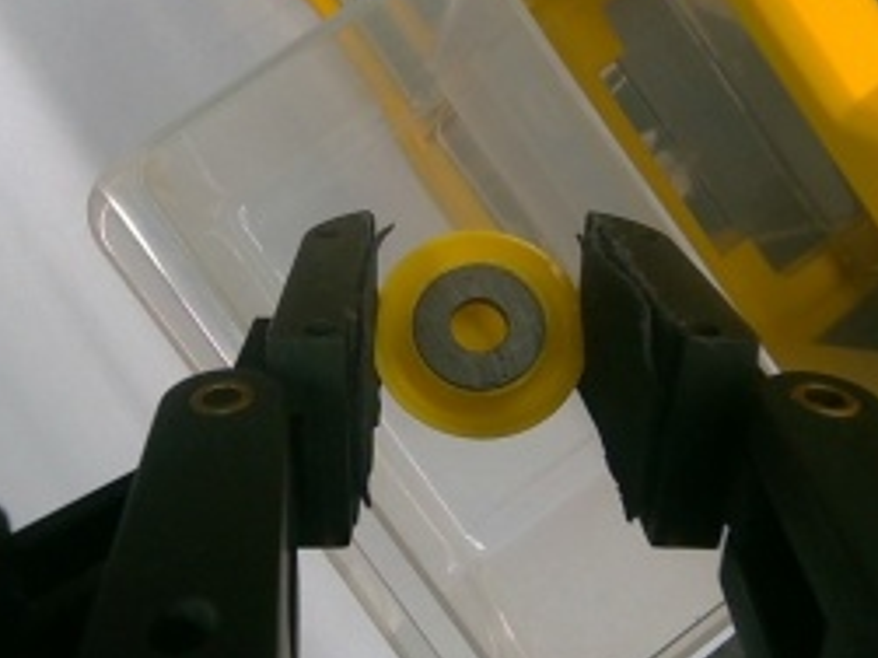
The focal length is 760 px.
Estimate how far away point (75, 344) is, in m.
0.393
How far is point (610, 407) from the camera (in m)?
0.092
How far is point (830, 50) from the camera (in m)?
0.118
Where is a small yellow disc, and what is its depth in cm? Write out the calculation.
Location: (477, 344)
Edges: (479, 232), (479, 435)
Size in pixels = 435 − 232 = 203 px
Real size ≈ 2.6 cm
Depth = focal length × real size / size in pixels = 760 × 2.6 / 203 = 9.7 cm
